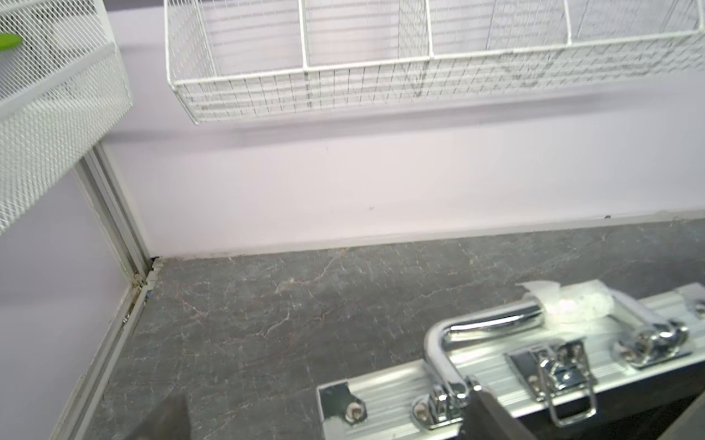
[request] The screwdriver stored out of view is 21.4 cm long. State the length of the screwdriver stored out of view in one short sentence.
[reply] The screwdriver is 21.4 cm long.
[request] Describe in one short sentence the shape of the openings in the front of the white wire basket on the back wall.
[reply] The openings are small and roughly rectangular, forming a grid.
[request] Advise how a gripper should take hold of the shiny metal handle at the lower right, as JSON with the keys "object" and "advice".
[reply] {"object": "shiny metal handle", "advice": "Close the jaws around the raised bar, clear of the end brackets, and grip firmly because the polished metal may be slippery."}
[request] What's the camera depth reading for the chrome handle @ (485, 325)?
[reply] 18.6 centimeters
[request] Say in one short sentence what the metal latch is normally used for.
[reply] It is used to fasten a lid or case shut.
